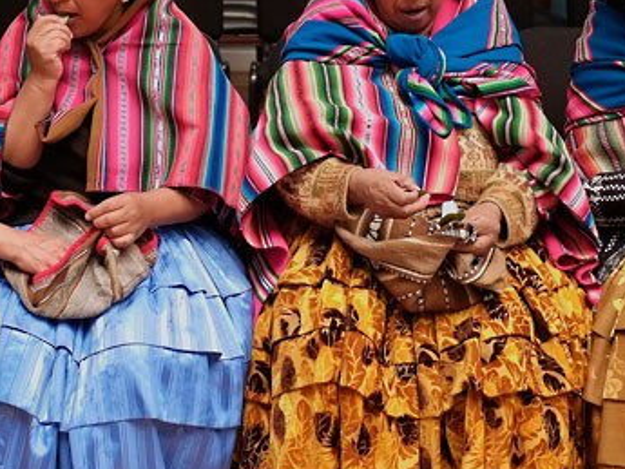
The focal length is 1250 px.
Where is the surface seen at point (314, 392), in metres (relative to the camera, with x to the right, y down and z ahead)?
(0.00, 0.29, 2.33)

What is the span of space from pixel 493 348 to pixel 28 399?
85 cm

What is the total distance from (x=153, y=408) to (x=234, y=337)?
22 centimetres

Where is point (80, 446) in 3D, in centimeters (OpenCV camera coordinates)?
(-41, 38, 224)

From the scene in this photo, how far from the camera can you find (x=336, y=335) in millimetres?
2345

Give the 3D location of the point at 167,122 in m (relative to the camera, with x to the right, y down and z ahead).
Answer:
(-0.29, -0.23, 2.51)

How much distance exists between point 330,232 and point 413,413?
0.42 metres

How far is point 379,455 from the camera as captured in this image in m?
2.33

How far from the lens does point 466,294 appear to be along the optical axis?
2386mm

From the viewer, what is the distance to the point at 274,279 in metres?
2.49

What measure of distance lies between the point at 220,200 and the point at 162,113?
0.72 ft

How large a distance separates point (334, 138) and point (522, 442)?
689 mm

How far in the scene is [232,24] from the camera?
233 inches

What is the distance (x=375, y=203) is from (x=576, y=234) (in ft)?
1.51

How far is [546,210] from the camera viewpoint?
253 centimetres

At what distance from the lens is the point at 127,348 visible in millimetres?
2282

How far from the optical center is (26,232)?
244 centimetres

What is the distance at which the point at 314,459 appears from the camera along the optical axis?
92.0 inches
